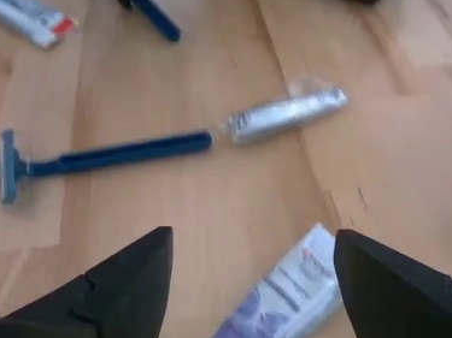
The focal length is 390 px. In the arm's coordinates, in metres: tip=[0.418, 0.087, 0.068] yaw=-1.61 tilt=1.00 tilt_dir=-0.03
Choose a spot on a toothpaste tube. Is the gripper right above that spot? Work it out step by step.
Toothpaste tube: at (293, 300)
Spot straight below the gripper: (252, 309)
Offset right in the image ≈ 0.017 m
Offset up in the image ≈ 0.006 m
Image right, in the arm's axes = (cos(yaw), sin(yaw)) = (cos(-1.61), sin(-1.61)) = (-0.039, -0.999)
Image up, in the arm's axes = (-sin(yaw), cos(yaw)) = (0.999, -0.039)
Move = offset right · image right + offset up · image up = 0.017 · (-0.039, -0.999) + 0.006 · (0.999, -0.039) = (0.005, -0.017) m
Goal = tip + move = (0.418, 0.087) + (0.005, -0.017) = (0.423, 0.070) m
Distance to move = √(0.005² + (-0.017)²) = 0.018 m
Lined up (within 0.02 m)? 0.018 < 0.02, so yes
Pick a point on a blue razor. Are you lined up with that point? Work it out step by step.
Blue razor: at (194, 142)
Spot straight below the gripper: (252, 309)
Offset right in the image ≈ -0.029 m
Offset up in the image ≈ 0.097 m
Image right, in the arm's axes = (cos(yaw), sin(yaw)) = (cos(-1.61), sin(-1.61)) = (-0.039, -0.999)
Image up, in the arm's axes = (-sin(yaw), cos(yaw)) = (0.999, -0.039)
Move = offset right · image right + offset up · image up = -0.029 · (-0.039, -0.999) + 0.097 · (0.999, -0.039) = (0.098, 0.025) m
Goal = tip + move = (0.418, 0.087) + (0.098, 0.025) = (0.516, 0.112) m
Distance to move = √(0.098² + 0.025²) = 0.101 m
Lined up (within 0.02 m)? 0.101 ≥ 0.02, so no
